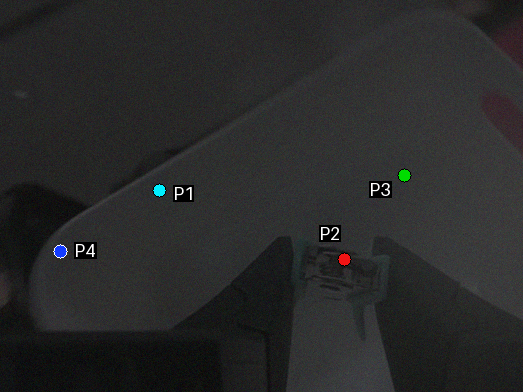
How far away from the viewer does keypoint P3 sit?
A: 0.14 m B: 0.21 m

B

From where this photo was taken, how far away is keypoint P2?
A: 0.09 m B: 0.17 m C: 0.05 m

A

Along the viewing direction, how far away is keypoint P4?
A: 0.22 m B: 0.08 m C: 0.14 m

C

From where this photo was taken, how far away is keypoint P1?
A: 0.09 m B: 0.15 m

B

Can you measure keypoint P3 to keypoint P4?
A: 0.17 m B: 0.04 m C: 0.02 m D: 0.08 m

A

